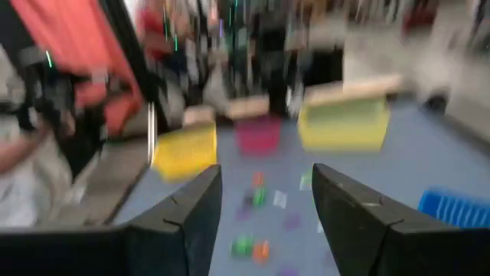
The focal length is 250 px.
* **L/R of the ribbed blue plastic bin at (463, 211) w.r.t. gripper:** right
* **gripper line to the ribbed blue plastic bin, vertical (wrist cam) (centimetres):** 14.1 down
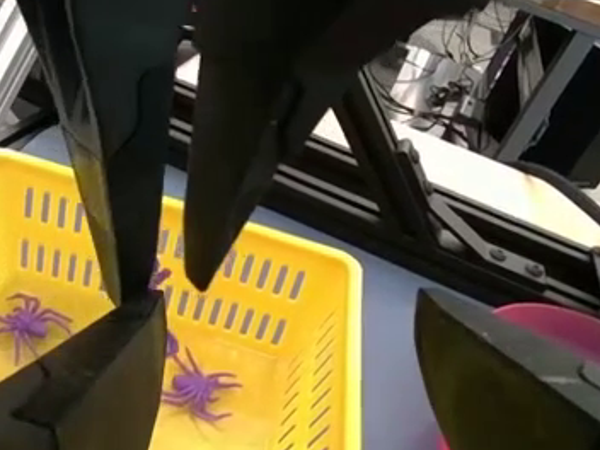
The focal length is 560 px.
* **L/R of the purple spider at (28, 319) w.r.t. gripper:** left
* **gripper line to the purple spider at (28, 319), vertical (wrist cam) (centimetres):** 5.6 down
